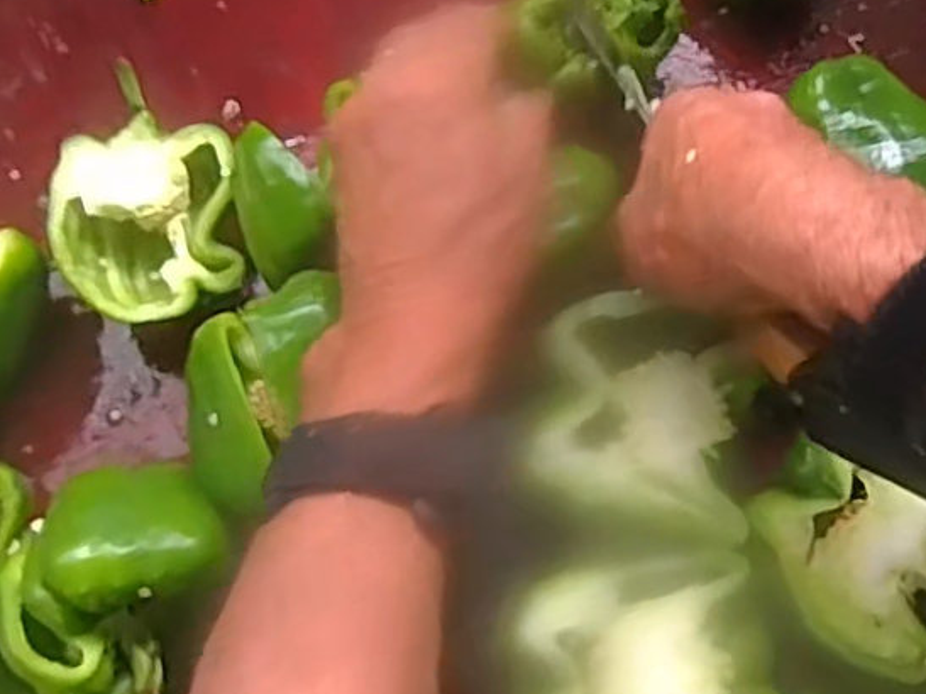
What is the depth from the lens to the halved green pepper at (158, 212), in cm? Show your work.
Edges: (126, 63), (126, 326)
True span across the view ~ 11.5 cm
Apparent span = 326 - 63 = 263 px
Focal length ~ 990 px
Depth = focal length * true span / apparent span = 990 * 11.5 / 263 = 43.3 cm
